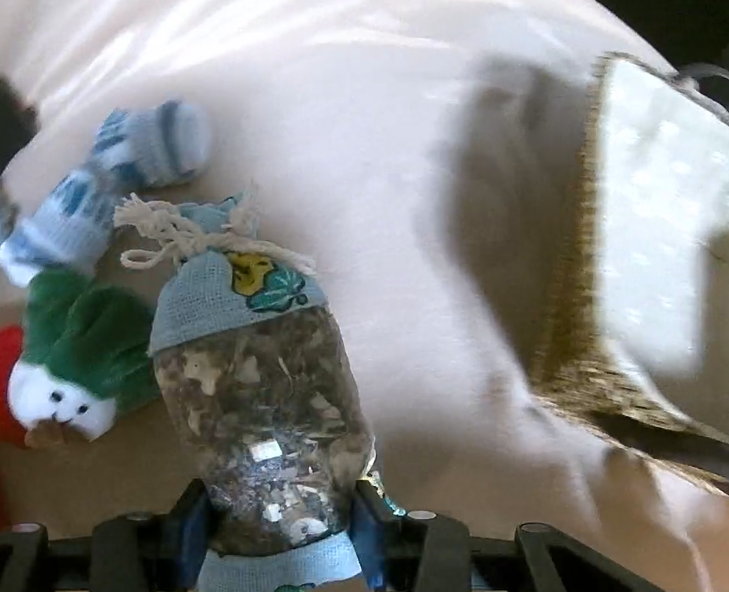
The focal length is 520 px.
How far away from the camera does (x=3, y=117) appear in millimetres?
303

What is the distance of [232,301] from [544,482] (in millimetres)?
201

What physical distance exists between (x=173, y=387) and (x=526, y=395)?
20.1cm

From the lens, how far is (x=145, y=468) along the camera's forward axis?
0.742ft

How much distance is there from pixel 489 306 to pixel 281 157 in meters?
0.16

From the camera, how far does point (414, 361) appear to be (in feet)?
0.88

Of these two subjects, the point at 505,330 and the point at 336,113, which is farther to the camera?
the point at 336,113

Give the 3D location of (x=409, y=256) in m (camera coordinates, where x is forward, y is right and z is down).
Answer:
(0.296, 0.026, -0.023)

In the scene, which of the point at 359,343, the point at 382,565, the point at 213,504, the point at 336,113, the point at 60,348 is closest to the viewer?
the point at 382,565

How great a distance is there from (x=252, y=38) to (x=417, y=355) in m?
0.30

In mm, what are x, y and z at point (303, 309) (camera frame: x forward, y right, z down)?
(128, -15, 3)

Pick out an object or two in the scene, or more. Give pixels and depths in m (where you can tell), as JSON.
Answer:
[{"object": "potpourri sachet", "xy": [260, 395], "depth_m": 0.119}, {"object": "snowman toy", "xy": [61, 388], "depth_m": 0.210}, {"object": "cream cloth", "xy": [294, 77], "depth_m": 0.367}, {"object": "gold-trimmed basket", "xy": [714, 298], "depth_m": 0.334}, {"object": "blue striped socks", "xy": [112, 198]}]

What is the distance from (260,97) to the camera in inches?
13.94

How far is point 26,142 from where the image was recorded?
326 mm

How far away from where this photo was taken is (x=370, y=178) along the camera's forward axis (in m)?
0.32

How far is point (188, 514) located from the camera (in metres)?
0.10

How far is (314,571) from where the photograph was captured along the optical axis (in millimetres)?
114

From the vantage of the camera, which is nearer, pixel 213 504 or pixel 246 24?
pixel 213 504
